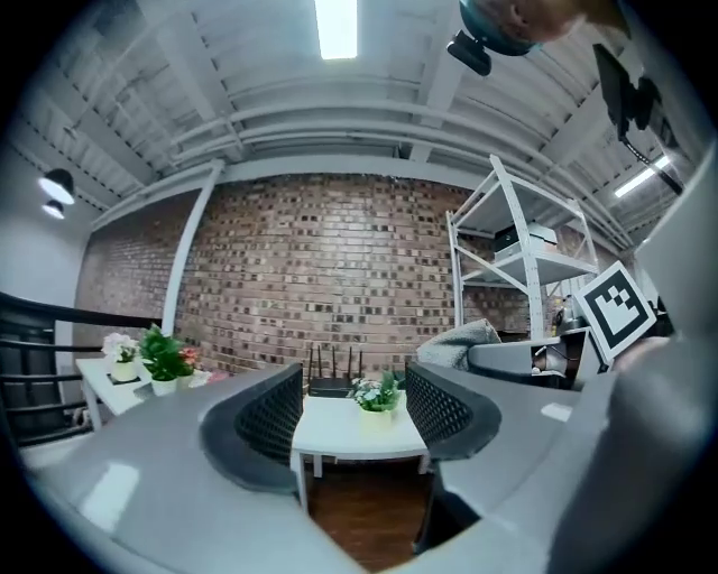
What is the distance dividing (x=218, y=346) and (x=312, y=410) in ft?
3.003

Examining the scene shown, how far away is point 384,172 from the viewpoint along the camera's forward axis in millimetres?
1331

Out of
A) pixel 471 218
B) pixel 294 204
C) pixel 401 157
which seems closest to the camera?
pixel 471 218

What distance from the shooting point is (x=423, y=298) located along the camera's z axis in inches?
43.59

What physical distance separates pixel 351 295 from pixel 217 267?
1084 mm

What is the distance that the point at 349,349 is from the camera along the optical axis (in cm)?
101.9

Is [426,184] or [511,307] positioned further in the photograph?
[426,184]

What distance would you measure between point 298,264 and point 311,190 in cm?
65.4

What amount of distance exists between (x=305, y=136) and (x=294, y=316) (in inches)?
56.96

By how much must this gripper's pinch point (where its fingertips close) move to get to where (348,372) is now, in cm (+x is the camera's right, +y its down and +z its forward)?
(-7.5, 50.9, 87.6)

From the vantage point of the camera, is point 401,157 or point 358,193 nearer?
point 358,193

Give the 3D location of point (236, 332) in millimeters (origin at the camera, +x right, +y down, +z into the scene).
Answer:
(-852, 343, 1003)

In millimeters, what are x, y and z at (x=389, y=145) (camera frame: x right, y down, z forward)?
(345, -1546, 1574)

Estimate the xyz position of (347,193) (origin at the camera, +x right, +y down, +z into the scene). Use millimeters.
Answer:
(-95, -724, 1271)

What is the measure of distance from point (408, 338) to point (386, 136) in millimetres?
1558

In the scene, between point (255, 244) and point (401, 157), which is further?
point (401, 157)

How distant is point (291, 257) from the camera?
1.137m

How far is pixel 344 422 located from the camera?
50.9cm

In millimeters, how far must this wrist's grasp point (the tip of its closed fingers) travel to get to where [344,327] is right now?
970

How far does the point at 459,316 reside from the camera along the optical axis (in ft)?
3.371

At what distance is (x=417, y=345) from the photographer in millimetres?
1037

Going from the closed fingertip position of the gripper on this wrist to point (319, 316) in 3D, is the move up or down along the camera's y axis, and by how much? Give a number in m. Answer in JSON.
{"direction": "down", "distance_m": 0.162}

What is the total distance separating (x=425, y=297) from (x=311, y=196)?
45.94 inches

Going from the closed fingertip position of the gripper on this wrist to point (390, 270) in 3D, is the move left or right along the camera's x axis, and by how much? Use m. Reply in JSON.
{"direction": "right", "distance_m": 0.210}

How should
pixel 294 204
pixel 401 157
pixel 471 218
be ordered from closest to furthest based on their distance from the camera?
pixel 471 218, pixel 294 204, pixel 401 157

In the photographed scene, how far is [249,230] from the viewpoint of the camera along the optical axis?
1176 millimetres

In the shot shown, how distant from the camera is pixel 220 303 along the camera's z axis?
1.042 metres
